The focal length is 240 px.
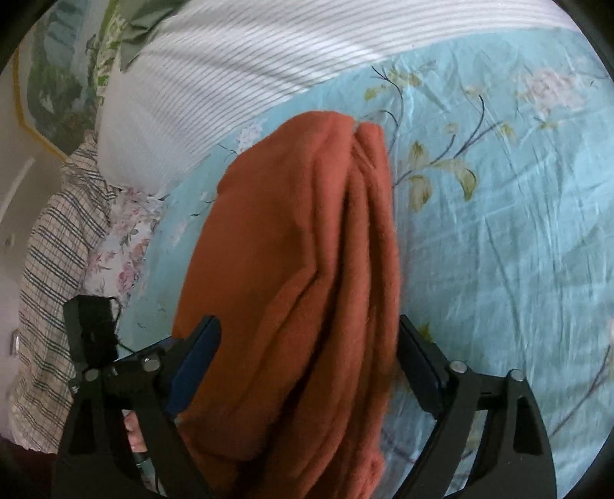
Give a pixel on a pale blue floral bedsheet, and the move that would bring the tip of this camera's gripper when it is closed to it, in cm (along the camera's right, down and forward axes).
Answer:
[499,230], offset (9.6, -4.9, -4.0)

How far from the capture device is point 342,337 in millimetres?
93

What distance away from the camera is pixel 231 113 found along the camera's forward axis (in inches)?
12.87

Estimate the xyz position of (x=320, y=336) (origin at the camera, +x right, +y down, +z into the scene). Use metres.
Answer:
(0.006, 0.036, 0.100)

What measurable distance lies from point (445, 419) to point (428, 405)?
21 mm

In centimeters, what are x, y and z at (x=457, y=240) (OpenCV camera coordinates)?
(7.9, -0.7, 10.5)

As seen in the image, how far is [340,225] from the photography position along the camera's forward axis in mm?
116

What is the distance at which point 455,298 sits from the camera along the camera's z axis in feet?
0.314

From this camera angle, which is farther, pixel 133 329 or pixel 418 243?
pixel 133 329

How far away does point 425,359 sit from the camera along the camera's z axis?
0.073 meters

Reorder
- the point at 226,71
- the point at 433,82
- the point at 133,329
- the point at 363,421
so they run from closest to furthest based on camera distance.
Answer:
the point at 363,421, the point at 433,82, the point at 226,71, the point at 133,329

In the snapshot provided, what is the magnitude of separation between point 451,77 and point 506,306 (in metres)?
0.184

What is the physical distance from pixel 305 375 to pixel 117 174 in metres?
0.807

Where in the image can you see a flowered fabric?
(126, 245)

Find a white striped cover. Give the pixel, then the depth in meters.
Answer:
(238, 76), 0.262 meters

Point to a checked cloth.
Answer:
(53, 261)

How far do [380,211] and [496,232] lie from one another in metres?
0.064

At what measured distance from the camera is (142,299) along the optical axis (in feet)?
1.467

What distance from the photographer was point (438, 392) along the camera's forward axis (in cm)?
6.1

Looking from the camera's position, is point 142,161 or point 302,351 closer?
point 302,351

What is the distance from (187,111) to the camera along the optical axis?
32.1cm
